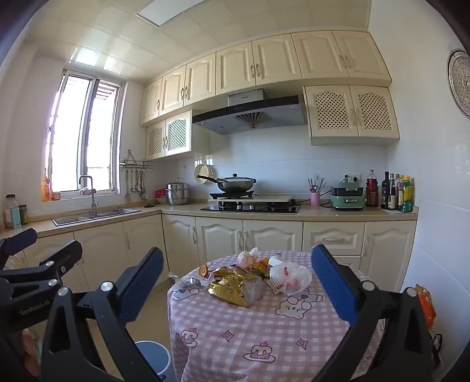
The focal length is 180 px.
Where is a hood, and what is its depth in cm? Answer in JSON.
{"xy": [250, 115], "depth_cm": 133.2}
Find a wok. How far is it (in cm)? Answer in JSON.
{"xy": [236, 184], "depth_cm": 149.2}
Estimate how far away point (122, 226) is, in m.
1.183
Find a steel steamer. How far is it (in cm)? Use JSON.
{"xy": [178, 194], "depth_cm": 188.4}
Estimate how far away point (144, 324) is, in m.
0.967
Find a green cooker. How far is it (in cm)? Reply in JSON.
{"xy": [348, 197], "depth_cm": 102.8}
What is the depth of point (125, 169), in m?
1.765
